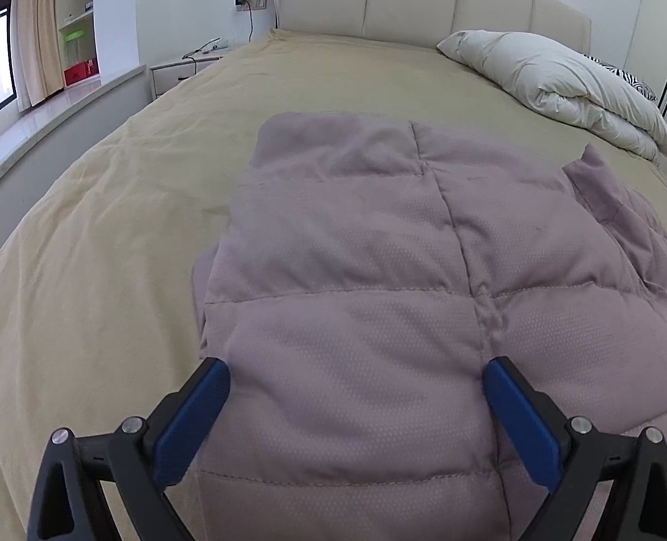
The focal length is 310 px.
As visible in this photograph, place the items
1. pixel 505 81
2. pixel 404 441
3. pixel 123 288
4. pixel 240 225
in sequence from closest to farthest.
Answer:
pixel 404 441 → pixel 240 225 → pixel 123 288 → pixel 505 81

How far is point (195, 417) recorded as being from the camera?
0.080 meters

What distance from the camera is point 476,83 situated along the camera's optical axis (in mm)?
836

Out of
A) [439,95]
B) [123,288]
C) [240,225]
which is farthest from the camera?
[439,95]

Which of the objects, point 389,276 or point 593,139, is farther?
point 593,139

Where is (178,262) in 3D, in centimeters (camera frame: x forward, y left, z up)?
(20.6, 11.4, 0.6)

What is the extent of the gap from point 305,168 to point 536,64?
0.998 meters

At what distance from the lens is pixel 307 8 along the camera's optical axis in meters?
1.217

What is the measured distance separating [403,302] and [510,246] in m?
0.057

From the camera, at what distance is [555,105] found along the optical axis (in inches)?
25.57

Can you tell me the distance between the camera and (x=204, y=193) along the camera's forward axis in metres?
0.263

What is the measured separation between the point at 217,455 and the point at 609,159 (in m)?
1.005

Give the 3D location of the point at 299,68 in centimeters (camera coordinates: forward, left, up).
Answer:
(65.9, 9.4, 51.3)

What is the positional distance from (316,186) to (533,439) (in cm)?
15.3

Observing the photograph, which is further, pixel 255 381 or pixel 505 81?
pixel 505 81

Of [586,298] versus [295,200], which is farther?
[295,200]

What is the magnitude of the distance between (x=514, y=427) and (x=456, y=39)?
165.4 cm

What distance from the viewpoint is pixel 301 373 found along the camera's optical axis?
0.108m

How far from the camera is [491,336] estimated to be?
112mm

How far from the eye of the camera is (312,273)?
13.2cm

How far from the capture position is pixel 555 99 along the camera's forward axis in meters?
0.643

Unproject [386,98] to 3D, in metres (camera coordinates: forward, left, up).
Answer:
(0.515, -0.096, 0.329)

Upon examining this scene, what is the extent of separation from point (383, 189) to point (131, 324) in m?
0.177
